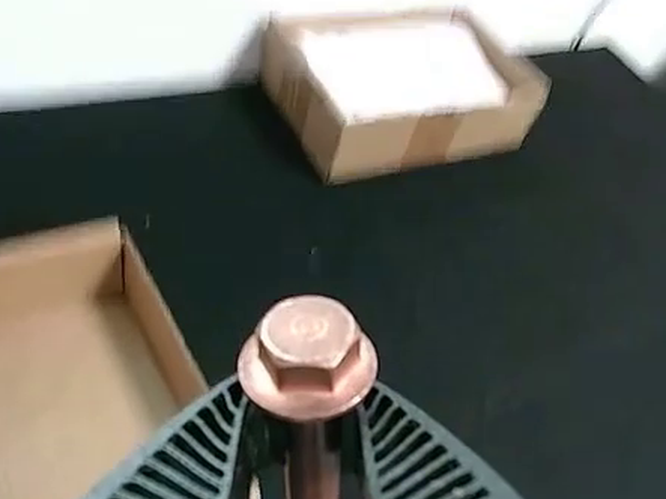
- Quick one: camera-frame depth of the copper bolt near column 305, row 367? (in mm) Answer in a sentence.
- The camera is separated from the copper bolt near column 305, row 367 by 106 millimetres.
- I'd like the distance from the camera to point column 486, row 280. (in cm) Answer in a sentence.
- Looking through the camera, point column 486, row 280 is about 43.6 centimetres away.
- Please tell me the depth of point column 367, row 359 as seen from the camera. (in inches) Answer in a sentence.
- The z-distance from the camera to point column 367, row 359 is 4.4 inches.
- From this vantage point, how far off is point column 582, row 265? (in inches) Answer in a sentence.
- In camera coordinates, point column 582, row 265 has a depth of 18.4 inches.
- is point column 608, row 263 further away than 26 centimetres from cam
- Yes
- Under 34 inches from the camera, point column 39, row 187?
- Yes
